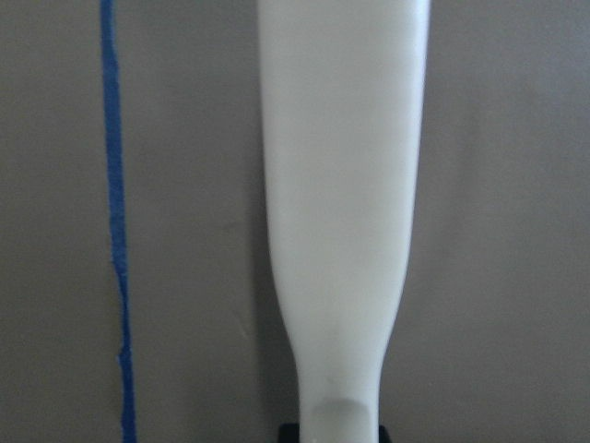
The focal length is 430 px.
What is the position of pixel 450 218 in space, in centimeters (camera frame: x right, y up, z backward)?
(9.6, 0.1, -26.7)

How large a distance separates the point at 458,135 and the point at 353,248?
0.137 m

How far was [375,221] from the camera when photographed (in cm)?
16.5

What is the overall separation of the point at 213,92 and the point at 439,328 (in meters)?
0.206

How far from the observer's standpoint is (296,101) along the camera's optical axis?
0.531 feet

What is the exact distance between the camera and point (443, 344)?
0.282 meters

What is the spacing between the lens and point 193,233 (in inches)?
10.56

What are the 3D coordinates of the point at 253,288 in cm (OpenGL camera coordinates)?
(-2.7, -4.4, -27.5)

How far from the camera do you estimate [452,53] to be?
250 millimetres

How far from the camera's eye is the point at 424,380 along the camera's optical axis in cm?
28.6

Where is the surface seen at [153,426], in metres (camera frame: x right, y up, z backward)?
(-0.097, -0.141, -0.291)

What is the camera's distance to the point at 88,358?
0.282 m

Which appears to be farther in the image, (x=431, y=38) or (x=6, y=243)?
(x=6, y=243)

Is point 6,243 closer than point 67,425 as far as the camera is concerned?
Yes

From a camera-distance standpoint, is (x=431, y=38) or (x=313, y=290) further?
(x=431, y=38)

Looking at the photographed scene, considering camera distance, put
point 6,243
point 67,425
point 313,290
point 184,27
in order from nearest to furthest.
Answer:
1. point 313,290
2. point 184,27
3. point 6,243
4. point 67,425

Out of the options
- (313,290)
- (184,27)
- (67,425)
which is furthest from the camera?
(67,425)

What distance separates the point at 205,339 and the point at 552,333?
0.751 ft

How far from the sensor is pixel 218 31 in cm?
24.8

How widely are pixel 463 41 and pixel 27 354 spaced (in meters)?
0.338

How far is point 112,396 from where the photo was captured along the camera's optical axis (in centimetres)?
28.7

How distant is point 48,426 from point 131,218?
0.159m

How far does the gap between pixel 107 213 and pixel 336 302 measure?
172mm
